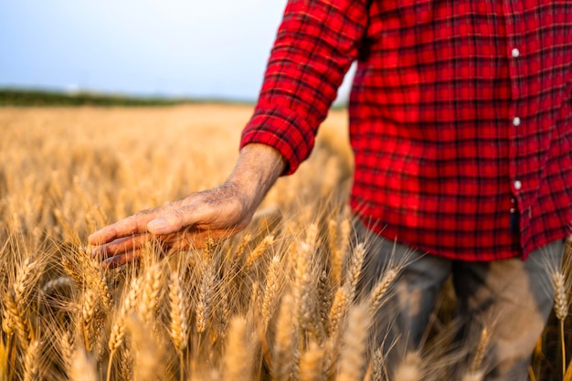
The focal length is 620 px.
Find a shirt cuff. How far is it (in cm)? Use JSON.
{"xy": [280, 135], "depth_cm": 98.7}
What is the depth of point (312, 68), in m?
1.018
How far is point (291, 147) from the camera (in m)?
0.999
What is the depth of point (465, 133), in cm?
102.7
